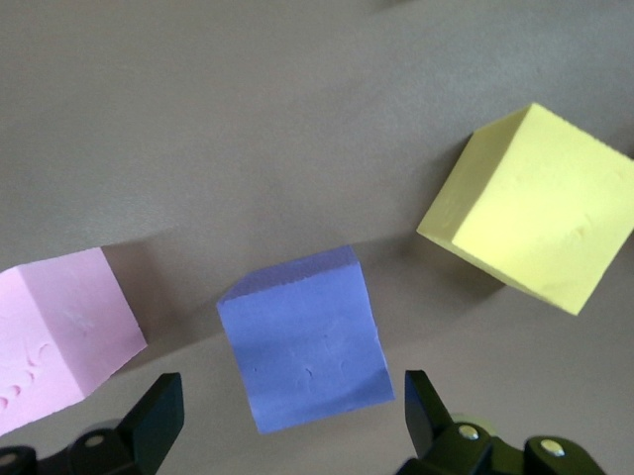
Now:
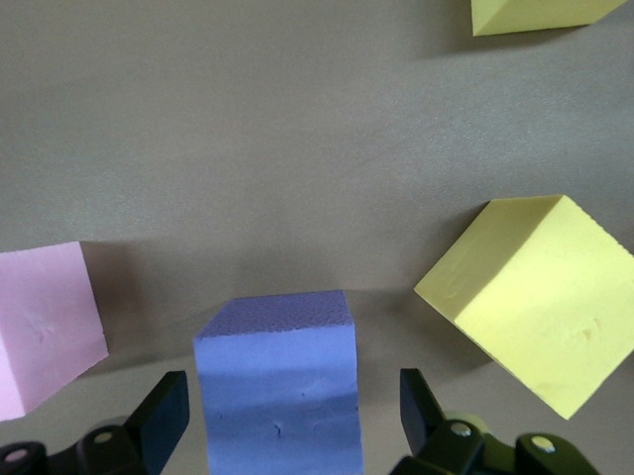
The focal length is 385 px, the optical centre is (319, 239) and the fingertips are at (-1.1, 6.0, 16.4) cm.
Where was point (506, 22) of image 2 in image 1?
out of view
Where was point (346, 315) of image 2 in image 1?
[352, 259]
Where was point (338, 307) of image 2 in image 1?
[345, 256]
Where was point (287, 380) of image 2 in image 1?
[308, 326]
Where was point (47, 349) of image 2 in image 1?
[91, 343]
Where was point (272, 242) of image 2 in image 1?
[276, 213]
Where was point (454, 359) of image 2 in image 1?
[467, 291]
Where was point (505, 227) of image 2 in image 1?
[487, 148]
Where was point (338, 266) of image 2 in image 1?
[341, 223]
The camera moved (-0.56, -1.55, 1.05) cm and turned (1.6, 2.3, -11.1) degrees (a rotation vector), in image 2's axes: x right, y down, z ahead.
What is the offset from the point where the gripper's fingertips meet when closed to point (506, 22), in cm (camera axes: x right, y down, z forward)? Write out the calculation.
In image 1: out of view, so can't triangulate
Estimated depth ≈ 17.7 cm
Right of the camera ≈ 8.7 cm
Down from the camera ≈ -10.1 cm
From the fingertips = (right, down, depth) − fingertips = (8.7, -10.1, 17.7) − (-1.1, 6.0, 16.4) = (9.8, -16.1, 1.3) cm
Between the fingers? no
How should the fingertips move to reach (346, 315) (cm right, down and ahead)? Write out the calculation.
In image 1: (352, 259)
Lens distortion: small
Corrected for the turn = (352, 259) rotated by (-1.6, -2.3, 11.1) degrees = (331, 274)
Shift in y = 274 − 315 = -41 px
Pixels from centre = 274 − 239 = 35 px
Depth = (focal length × move down − pixels from centre × move ahead) ÷ shift = (385 × (-1.55) − 35 × 1.05) ÷ (-41) = (-596.75 − 36.75) ÷ (-41) = -633.5 ÷ (-41) = 15.5 cm
Right of the camera = (x − centre x) × depth ÷ focal length = (346 − 319) × 15.5 ÷ 385 = 1.1 cm
Down from the camera = (y − centre y) × depth ÷ focal length = (315 − 239) × 15.5 ÷ 385 = 3.1 cm
From the fingertips = (right, down, depth) − fingertips = (1.1, 3.1, 15.5) − (-1.1, 6.0, 16.4) = (2.2, -2.9, -0.9) cm
Between the fingers? no
